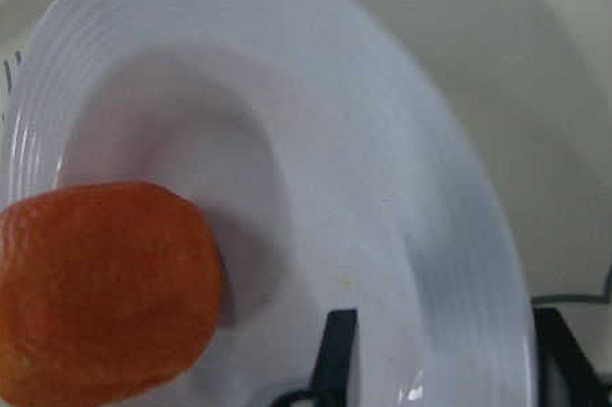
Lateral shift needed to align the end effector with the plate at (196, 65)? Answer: Just about 7.3 centimetres left.
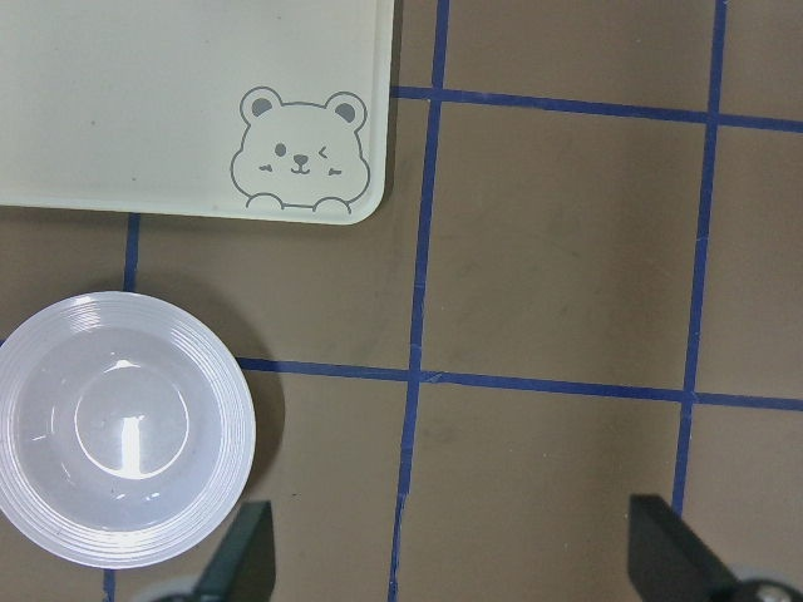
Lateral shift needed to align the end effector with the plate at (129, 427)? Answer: Just about 24.5 centimetres left.
